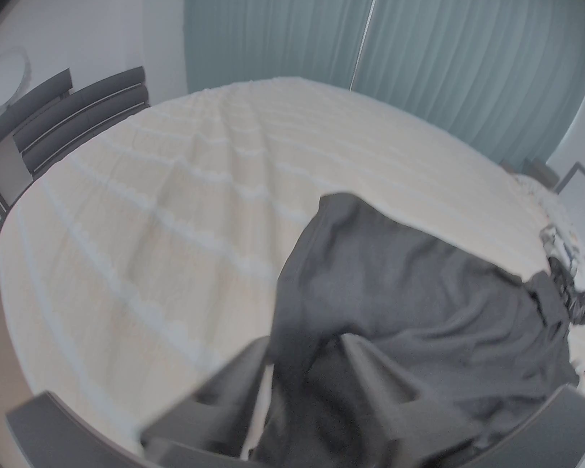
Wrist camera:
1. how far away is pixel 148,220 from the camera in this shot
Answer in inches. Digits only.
6.4
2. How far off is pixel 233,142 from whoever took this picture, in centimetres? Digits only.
27.0
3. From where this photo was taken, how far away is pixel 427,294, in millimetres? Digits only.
145
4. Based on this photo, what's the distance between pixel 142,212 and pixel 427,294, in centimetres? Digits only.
29.6
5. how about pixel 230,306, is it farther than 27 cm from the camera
no
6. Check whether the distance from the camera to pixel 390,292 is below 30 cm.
yes
